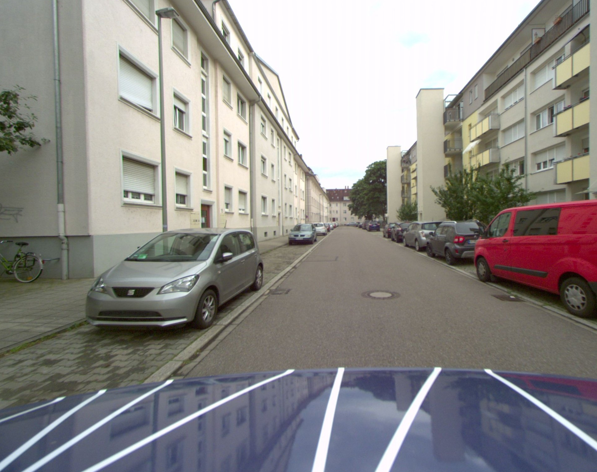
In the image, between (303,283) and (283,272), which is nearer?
(303,283)

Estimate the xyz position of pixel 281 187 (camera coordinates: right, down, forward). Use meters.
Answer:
(-1.45, -4.81, 28.74)

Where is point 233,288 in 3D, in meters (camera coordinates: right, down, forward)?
(-1.13, 0.95, 5.49)

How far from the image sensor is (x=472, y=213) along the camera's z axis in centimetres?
2155

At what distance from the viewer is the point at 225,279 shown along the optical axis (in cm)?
516

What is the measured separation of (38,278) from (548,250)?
1119 cm

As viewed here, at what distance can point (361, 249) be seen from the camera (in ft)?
53.6

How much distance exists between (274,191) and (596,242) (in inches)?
906

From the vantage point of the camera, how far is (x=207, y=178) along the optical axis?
1499cm

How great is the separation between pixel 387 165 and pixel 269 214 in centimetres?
3955

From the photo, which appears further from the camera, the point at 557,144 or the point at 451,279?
the point at 557,144

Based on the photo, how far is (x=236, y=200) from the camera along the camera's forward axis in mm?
17926

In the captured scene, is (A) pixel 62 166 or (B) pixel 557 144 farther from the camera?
(B) pixel 557 144

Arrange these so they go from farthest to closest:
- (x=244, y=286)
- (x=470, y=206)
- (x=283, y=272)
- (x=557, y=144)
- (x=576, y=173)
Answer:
(x=470, y=206), (x=557, y=144), (x=576, y=173), (x=283, y=272), (x=244, y=286)

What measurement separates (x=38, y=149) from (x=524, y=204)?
73.0ft

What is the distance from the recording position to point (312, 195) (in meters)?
54.2

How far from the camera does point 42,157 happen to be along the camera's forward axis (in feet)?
26.8

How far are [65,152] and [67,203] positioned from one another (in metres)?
1.28

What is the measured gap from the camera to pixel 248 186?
20061 mm

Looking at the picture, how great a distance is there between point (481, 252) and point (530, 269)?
1.86 metres

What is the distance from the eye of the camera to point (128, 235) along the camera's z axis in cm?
956

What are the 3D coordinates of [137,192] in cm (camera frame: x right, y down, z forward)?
(-508, -142, 1014)

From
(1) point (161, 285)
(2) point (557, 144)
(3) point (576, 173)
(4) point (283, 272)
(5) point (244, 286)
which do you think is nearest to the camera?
(1) point (161, 285)
